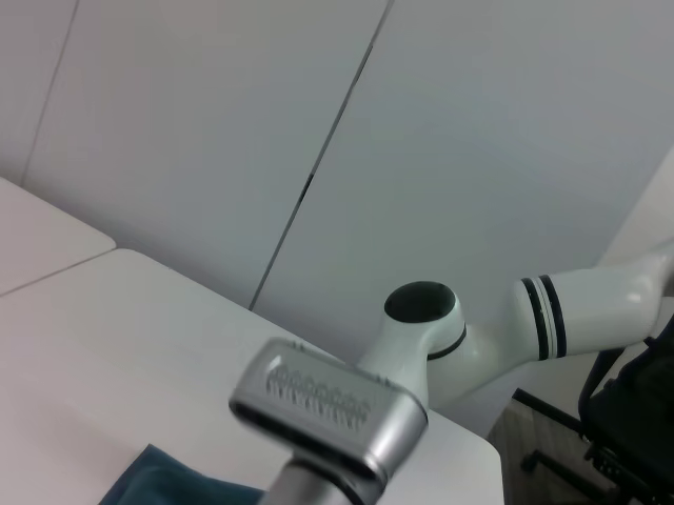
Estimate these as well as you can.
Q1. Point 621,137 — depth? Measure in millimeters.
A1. I'd estimate 786 millimeters.

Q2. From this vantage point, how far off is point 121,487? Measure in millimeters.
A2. Depth: 498 millimeters.

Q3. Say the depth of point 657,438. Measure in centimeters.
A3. I'd say 189.3 centimeters.

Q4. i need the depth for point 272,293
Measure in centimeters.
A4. I'd say 91.4 centimeters.

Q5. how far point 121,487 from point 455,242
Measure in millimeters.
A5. Roughly 520 millimeters in a straight line.

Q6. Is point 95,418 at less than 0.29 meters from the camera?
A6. No.

